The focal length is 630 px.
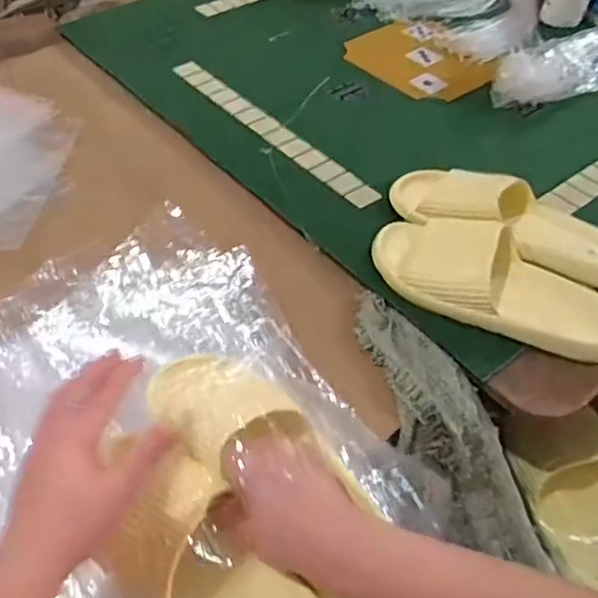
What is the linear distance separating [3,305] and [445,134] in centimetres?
65.1

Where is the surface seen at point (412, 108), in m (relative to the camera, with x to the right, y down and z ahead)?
(0.156, -0.284, 0.946)

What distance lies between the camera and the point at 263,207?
735mm

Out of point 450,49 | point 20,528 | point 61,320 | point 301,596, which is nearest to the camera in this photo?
point 20,528

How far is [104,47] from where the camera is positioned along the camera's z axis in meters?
1.028

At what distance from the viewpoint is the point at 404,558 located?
43.6cm

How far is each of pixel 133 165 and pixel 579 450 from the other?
1.917 feet

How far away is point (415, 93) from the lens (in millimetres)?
953

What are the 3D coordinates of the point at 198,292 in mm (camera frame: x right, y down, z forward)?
(-106, -8, 617)

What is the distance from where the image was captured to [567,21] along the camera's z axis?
1119 millimetres

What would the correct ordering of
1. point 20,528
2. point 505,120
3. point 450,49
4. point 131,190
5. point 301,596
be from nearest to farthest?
point 20,528
point 301,596
point 131,190
point 505,120
point 450,49

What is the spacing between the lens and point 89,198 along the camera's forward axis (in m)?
0.697

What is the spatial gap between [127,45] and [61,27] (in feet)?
0.414

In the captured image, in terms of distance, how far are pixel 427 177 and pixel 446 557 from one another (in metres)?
0.452

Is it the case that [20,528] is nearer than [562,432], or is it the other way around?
[20,528]

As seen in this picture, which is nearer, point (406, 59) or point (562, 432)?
point (562, 432)

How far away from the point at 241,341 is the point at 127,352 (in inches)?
4.40

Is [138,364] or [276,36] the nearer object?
[138,364]

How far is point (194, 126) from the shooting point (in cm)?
89.8

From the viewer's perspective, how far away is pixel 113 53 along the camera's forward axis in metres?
1.021

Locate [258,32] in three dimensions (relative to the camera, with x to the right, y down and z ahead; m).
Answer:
(-0.075, -0.448, 1.022)

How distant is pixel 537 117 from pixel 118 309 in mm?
672

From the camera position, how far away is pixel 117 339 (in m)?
0.598
